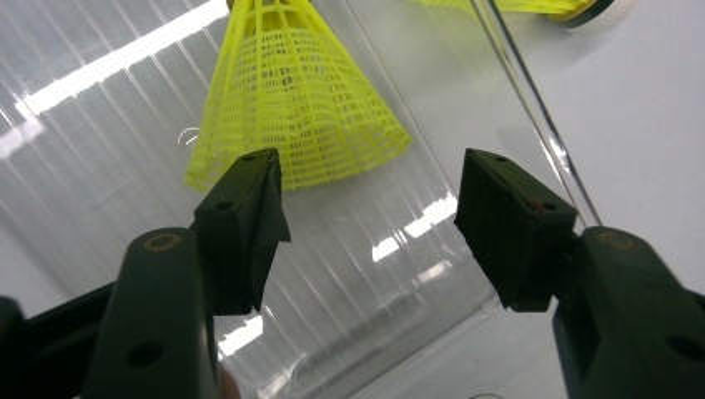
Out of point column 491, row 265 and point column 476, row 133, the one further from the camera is point column 476, row 133.
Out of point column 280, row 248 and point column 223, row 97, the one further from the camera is point column 280, row 248.
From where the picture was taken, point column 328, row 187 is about 14.3 cm away.
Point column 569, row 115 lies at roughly 15.4 cm from the camera.
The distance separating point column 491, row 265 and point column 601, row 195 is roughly 10.5 cm.
